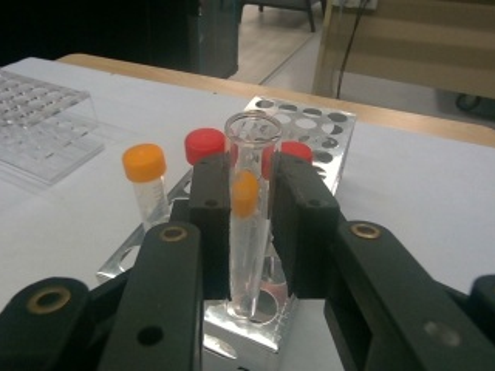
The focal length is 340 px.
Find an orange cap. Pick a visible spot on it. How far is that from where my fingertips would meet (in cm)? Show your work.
Where the fingertips would meet: at (252, 204), depth ≈ 11.2 cm
Orange cap: at (144, 166), depth ≈ 16.4 cm
Forward = object depth - fingertip depth = 16.4 - 11.2 = 5.2 cm
Right of the fingertips ≈ -4.8 cm
Down from the fingertips ≈ -1.6 cm
Straight-line distance = √(forward² + right² + down²) = √(5.2² + (-4.8)² + (-1.6)²) = 7.3 cm
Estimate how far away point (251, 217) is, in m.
0.10
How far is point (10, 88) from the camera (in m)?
0.37
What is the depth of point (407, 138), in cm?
42.4
